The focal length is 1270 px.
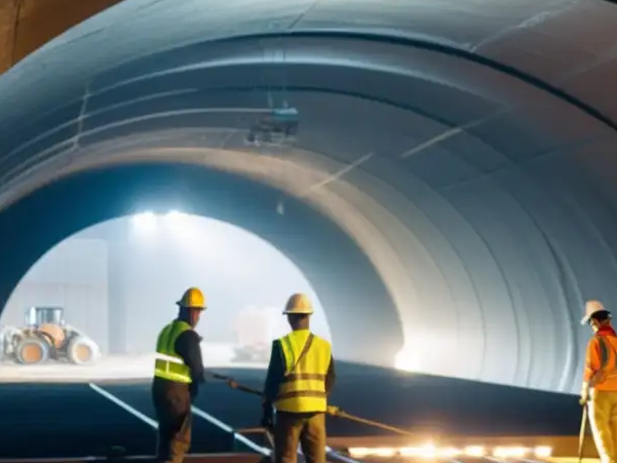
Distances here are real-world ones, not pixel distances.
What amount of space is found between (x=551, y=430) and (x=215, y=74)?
6.53m

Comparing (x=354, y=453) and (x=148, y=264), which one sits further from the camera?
(x=148, y=264)

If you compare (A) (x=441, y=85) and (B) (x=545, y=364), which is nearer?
(A) (x=441, y=85)

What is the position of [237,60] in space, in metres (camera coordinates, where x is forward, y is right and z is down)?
(15.85, -0.87, -2.11)

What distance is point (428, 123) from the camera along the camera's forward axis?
63.4ft

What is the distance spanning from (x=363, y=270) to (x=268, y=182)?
3.43 metres

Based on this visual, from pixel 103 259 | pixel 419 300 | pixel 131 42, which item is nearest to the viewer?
pixel 131 42

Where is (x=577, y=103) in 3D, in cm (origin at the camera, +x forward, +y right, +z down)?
(1542, 327, -156)

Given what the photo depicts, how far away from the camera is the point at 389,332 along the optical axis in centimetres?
3068

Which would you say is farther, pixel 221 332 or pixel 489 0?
pixel 221 332

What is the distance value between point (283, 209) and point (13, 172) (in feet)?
39.9

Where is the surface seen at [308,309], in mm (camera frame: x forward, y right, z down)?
(10348, 0, 636)

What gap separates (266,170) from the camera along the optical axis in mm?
27471

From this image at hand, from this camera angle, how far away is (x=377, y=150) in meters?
22.1

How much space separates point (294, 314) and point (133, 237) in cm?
3989

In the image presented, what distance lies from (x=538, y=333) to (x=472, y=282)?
2.49 meters

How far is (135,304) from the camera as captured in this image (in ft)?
161

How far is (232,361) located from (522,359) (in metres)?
19.3

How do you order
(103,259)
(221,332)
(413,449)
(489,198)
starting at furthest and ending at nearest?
(221,332)
(103,259)
(489,198)
(413,449)

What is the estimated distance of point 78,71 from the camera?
12355mm

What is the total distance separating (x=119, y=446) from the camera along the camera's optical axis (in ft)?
44.3

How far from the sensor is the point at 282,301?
56374 mm

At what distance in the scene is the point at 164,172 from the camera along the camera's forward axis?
2741 cm
